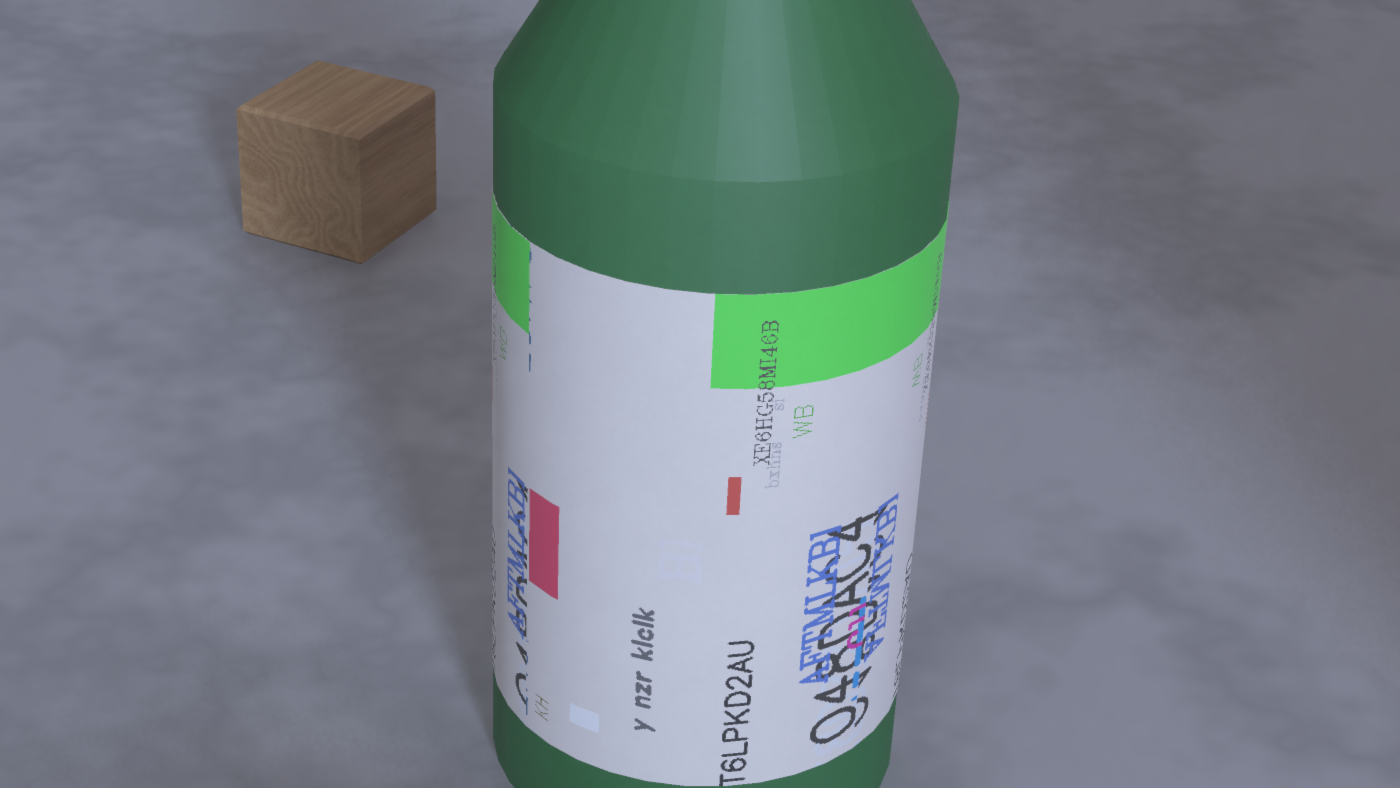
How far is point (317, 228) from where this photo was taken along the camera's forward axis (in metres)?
0.532

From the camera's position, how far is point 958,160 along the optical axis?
0.594m

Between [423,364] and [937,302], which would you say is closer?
[937,302]

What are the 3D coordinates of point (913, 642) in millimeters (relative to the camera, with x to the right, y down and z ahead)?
(37, 43, 418)

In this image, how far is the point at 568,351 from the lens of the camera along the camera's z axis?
330mm

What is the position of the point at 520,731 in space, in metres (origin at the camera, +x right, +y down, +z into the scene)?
(-0.028, 0.052, 0.372)

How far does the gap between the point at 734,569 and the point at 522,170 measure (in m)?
0.064

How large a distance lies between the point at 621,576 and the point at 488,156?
0.259 meters

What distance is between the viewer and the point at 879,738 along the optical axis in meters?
0.376

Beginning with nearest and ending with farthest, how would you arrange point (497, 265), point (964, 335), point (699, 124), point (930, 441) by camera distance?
1. point (699, 124)
2. point (497, 265)
3. point (930, 441)
4. point (964, 335)

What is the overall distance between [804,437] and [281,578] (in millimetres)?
133

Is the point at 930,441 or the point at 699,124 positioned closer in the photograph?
the point at 699,124

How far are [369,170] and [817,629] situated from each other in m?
0.212

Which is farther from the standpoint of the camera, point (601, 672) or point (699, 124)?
point (601, 672)

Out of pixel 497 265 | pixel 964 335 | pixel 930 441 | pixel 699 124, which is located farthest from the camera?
pixel 964 335

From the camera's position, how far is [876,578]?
354 mm

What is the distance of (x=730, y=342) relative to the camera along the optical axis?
1.052 ft

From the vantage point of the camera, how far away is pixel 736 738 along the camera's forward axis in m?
0.355

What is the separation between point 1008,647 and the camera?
418 millimetres

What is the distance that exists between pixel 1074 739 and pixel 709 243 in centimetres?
12.8

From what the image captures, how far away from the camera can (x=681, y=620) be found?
1.127 ft

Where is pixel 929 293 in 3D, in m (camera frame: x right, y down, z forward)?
(0.032, -0.014, 0.338)

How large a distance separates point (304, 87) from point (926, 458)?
16.9 cm
